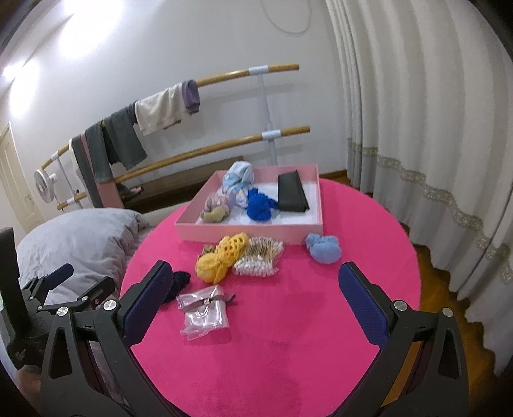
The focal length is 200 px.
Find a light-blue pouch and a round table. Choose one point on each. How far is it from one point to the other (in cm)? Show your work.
Light-blue pouch: at (322, 247), depth ≈ 27.8 cm
Round table: at (289, 337), depth ≈ 21.0 cm
Difference across the image ≈ 12.0 cm
Depth difference = 27.8 − 21.0 = 6.8 cm
Distance = √(difference across the image² + depth difference²) = √(12.0² + 6.8²) = 13.8 cm
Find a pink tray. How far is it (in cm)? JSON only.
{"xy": [254, 231], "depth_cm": 34.4}
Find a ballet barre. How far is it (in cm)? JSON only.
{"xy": [205, 151], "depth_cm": 130.8}
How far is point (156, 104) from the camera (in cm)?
108.2
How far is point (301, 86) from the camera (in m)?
1.435
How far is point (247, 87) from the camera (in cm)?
138.7
